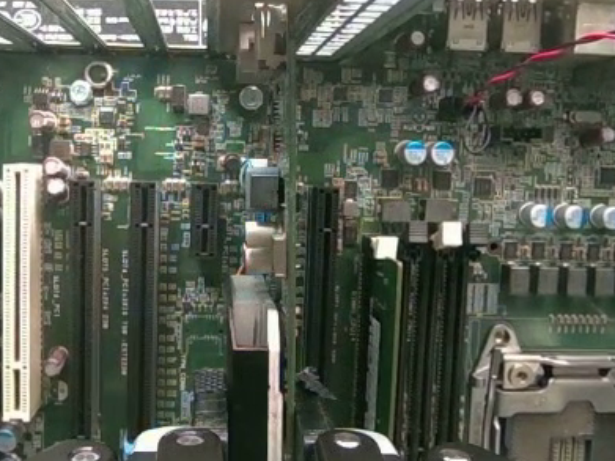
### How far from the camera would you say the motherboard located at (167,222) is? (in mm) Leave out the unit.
212

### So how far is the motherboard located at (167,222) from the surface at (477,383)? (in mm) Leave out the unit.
125

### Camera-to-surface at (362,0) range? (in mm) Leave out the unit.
129

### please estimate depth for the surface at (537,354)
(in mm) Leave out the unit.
238

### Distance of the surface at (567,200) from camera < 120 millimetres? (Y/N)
N

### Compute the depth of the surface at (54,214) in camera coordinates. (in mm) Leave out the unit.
204

